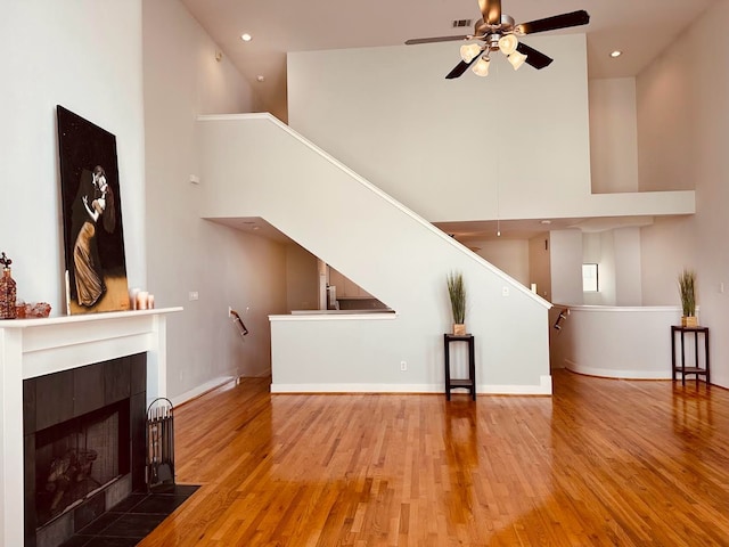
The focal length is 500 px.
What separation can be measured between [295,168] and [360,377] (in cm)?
284

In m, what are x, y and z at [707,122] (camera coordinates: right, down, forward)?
(4.46, -1.96, 6.50)

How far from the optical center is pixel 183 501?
3115 millimetres

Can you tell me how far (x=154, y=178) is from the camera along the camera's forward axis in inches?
218

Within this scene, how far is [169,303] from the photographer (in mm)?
5695

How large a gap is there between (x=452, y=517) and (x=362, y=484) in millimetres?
719

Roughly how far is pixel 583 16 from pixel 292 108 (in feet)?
17.2

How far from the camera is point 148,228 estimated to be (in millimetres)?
5336

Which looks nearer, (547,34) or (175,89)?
(175,89)

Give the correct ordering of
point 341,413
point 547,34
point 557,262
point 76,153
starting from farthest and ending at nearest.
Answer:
point 557,262, point 547,34, point 341,413, point 76,153

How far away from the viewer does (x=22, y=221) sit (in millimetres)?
2496

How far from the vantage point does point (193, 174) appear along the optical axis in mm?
6484

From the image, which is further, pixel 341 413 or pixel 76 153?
pixel 341 413

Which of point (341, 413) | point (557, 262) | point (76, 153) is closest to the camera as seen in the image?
point (76, 153)

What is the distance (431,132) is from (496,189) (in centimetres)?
132

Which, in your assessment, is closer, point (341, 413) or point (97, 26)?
point (97, 26)

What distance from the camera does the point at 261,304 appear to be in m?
8.94

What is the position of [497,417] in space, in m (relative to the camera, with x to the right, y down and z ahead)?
(1.34, 1.45, 5.04)

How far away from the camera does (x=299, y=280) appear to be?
10695 mm

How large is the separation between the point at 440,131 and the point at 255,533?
635 cm

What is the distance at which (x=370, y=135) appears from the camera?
7.77m

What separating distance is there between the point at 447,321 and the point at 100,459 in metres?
4.16

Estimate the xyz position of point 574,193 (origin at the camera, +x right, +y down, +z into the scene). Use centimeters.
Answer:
(304, -116, 725)
